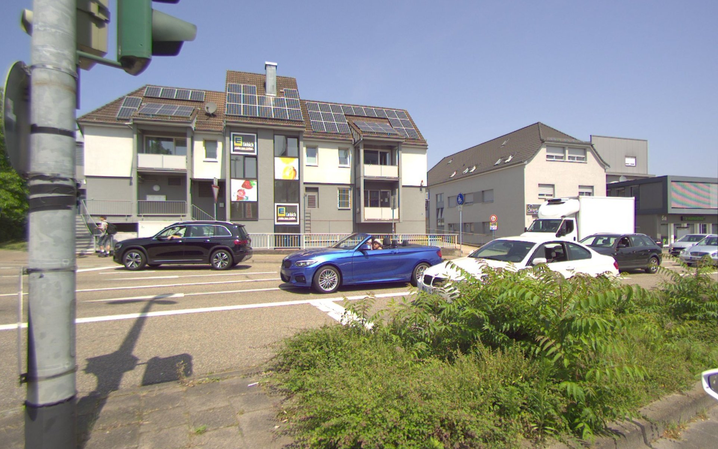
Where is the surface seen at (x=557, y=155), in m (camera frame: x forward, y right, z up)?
(39.51, 21.30, 7.09)

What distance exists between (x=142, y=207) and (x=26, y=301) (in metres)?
19.5

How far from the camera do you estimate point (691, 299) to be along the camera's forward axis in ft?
15.8

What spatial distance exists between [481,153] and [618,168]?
19.7 m

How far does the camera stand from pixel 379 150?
31725 mm

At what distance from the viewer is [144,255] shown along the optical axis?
40.9ft

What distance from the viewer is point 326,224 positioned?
28.1 m

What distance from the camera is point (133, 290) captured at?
7954mm

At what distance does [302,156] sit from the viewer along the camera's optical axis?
90.6 feet

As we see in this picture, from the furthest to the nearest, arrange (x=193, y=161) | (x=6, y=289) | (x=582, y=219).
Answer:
(x=193, y=161) > (x=582, y=219) > (x=6, y=289)

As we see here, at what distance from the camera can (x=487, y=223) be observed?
38715 millimetres

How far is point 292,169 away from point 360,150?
18.2ft

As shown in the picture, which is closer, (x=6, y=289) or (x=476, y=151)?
(x=6, y=289)

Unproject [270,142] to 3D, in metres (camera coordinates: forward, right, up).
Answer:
(24.61, -5.85, 5.20)

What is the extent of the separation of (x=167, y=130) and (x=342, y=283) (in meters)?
21.7

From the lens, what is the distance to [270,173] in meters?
24.5

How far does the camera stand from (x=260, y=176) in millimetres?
24410

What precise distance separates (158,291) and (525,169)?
108ft

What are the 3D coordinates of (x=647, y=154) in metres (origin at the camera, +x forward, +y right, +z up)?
(50.32, 39.53, 9.13)

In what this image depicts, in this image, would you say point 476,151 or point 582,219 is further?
point 476,151

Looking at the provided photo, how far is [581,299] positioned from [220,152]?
81.7 ft

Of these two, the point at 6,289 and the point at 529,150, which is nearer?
the point at 6,289

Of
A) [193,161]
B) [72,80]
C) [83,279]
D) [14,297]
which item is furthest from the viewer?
[193,161]
